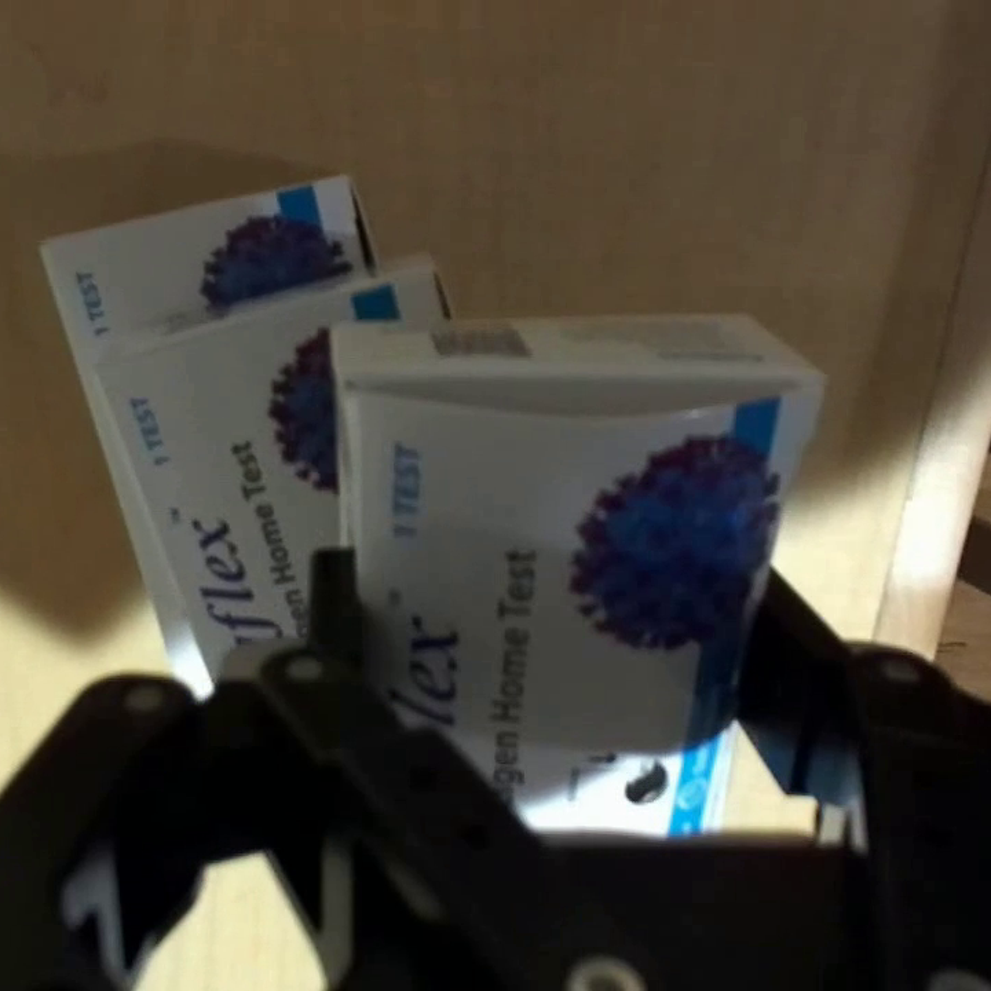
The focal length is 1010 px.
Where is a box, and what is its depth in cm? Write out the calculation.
Position in the image: (569, 449)
Edge pixels: (360, 582), (766, 573)
Span in the image = √((766 - 360)² + (582 - 573)²) = 406 px
Real span ≈ 5.5 cm
Depth = focal length · real span / span in the image = 1010 · 5.5 / 406 = 13.7 cm
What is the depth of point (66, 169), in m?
0.229
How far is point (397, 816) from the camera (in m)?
0.090
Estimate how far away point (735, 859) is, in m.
0.094
